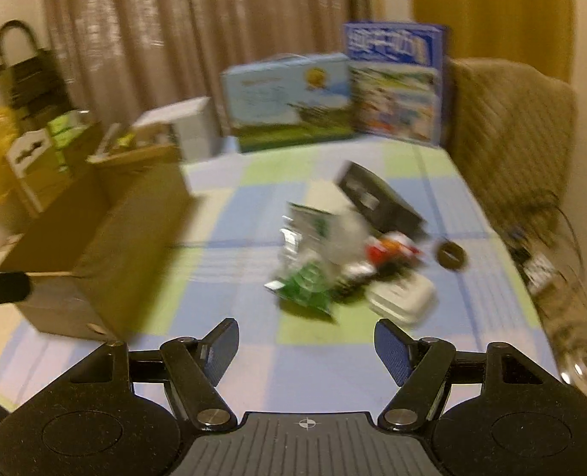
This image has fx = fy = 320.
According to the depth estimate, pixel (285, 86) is 63.7 centimeters from the camera.
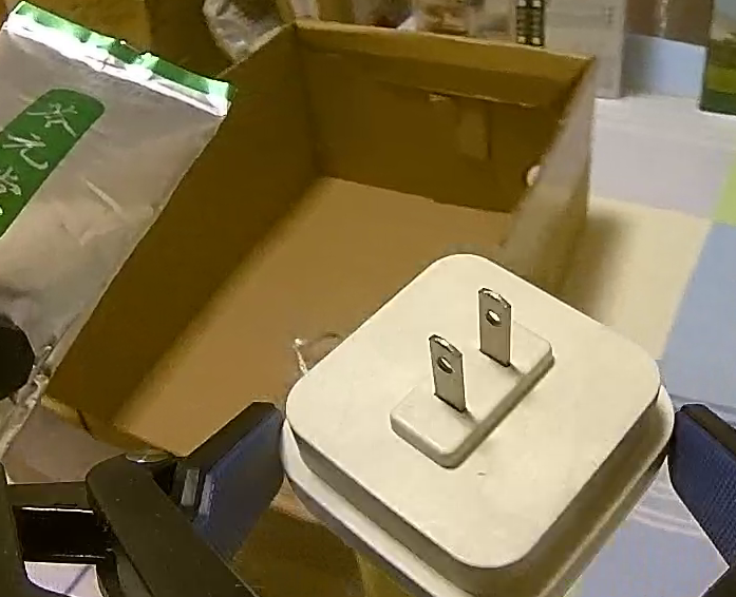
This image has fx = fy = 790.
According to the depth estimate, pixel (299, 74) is 53.4 centimeters from the camera.
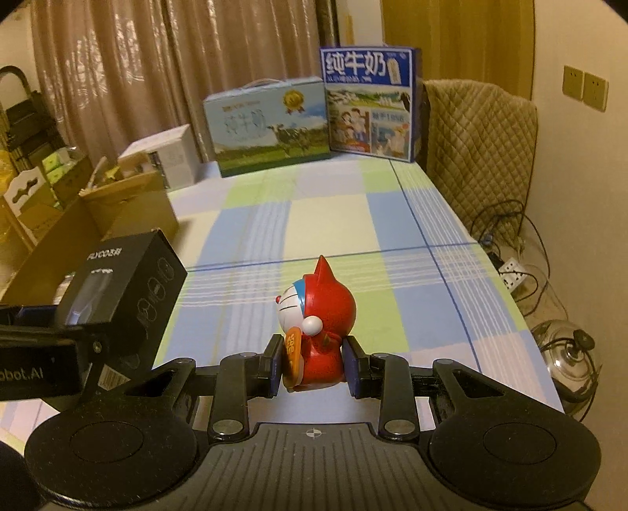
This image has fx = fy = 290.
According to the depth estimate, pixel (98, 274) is 15.4 centimeters from the camera.
